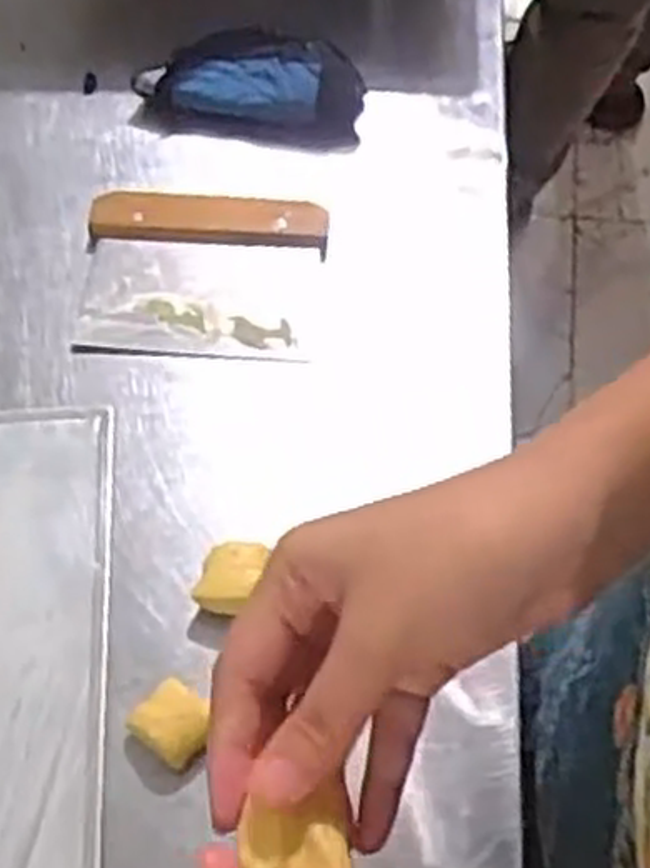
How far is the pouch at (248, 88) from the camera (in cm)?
77.0
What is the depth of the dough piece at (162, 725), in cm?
55.7
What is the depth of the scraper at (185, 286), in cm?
70.8
